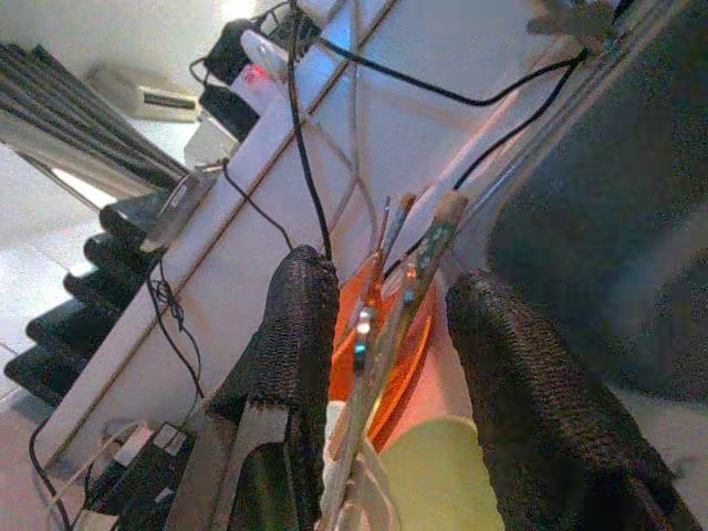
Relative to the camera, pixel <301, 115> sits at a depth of 18.8 in.
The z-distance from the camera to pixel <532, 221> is 16.0 in.
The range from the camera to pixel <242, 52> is 20.6 in.
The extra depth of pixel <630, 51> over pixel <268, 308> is 12.2 in.
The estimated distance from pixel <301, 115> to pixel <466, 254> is 9.1 in.
